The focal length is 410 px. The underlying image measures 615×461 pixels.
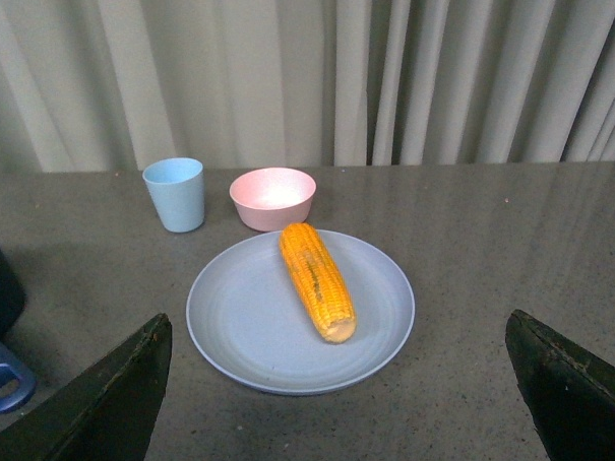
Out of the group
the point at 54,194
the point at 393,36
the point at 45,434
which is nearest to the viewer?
the point at 45,434

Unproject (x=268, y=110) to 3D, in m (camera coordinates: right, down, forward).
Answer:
(-0.062, -0.192, 0.646)

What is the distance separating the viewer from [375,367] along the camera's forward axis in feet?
1.085

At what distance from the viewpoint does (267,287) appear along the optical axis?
0.439m

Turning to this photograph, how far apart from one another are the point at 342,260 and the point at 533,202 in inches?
13.37

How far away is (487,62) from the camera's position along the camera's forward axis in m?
0.646

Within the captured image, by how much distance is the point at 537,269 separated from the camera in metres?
0.474

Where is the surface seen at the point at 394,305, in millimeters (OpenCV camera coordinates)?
(86, 74, 401)

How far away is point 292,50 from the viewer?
602 millimetres

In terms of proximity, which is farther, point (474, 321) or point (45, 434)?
point (474, 321)

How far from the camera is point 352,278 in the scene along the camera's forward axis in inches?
17.46

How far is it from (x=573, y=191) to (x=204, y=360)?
1.987 ft

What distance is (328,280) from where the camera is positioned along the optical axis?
379mm

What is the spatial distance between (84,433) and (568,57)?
762 millimetres

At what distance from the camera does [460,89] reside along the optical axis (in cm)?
64.7

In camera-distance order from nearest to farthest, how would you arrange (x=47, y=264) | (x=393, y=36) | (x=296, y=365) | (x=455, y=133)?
(x=296, y=365), (x=47, y=264), (x=393, y=36), (x=455, y=133)

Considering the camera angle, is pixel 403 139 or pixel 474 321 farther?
pixel 403 139

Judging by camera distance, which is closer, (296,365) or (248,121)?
(296,365)

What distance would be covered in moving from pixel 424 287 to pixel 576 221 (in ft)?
0.918

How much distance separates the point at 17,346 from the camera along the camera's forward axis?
0.383 meters

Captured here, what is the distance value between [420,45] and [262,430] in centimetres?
55.4

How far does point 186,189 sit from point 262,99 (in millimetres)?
219

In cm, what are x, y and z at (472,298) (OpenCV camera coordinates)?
(17.7, 7.3, 43.4)
